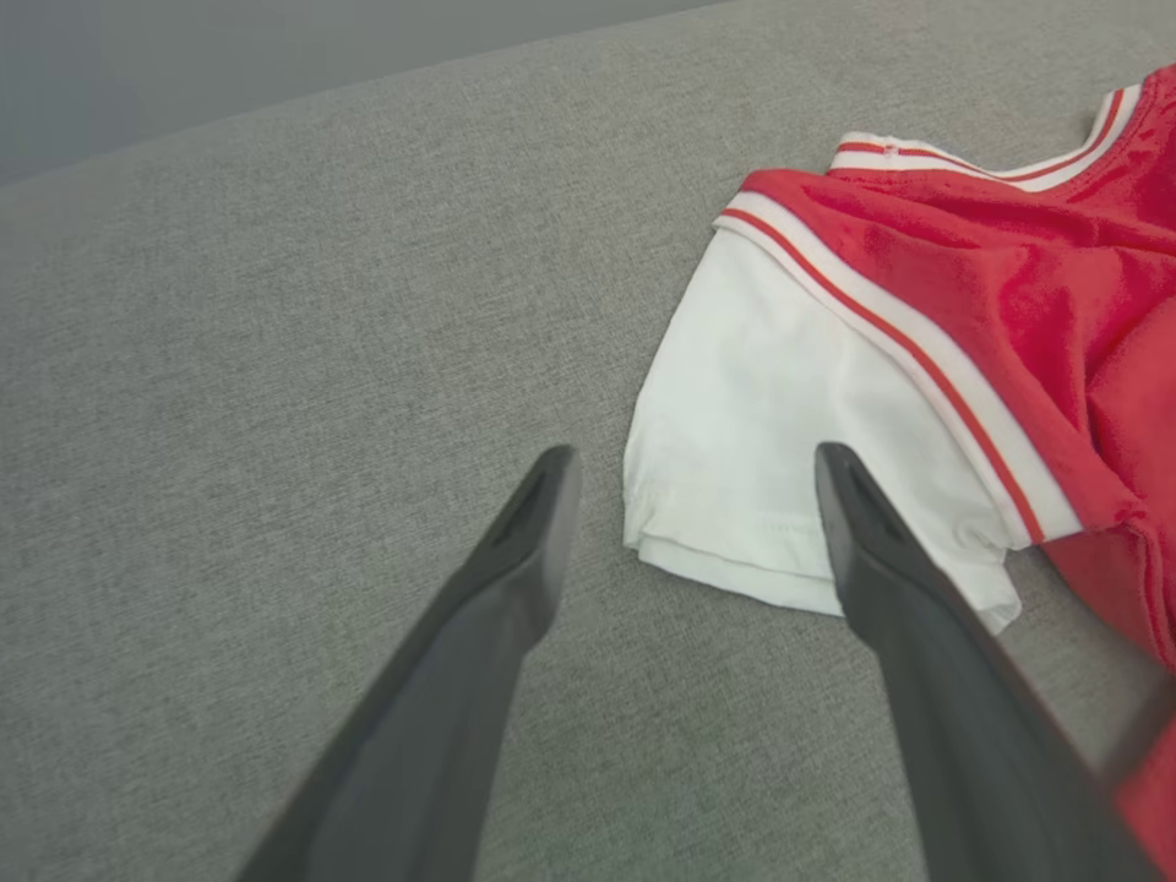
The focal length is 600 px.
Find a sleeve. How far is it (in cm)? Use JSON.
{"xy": [751, 404], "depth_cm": 19.6}
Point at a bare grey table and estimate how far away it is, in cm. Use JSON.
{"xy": [201, 430], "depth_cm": 17.9}
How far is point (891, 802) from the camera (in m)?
0.166
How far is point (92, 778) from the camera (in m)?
0.146
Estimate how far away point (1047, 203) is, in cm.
21.6
